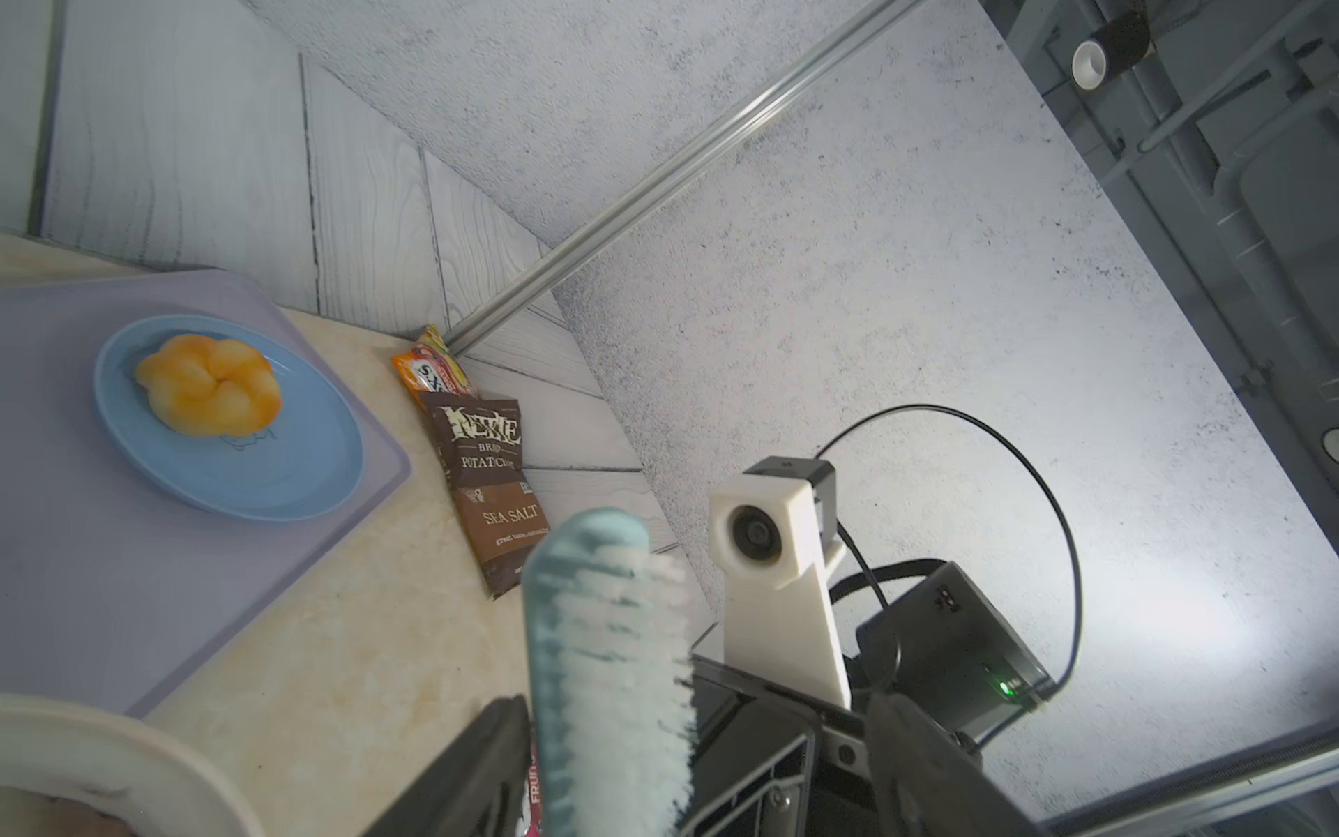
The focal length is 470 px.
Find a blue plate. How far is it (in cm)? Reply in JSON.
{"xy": [276, 475], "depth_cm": 42.2}
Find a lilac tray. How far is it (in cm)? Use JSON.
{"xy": [137, 579], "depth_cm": 31.8}
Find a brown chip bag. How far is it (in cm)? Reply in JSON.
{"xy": [476, 428], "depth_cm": 63.3}
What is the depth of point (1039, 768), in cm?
71.0
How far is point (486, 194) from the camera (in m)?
0.775
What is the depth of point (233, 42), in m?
0.421
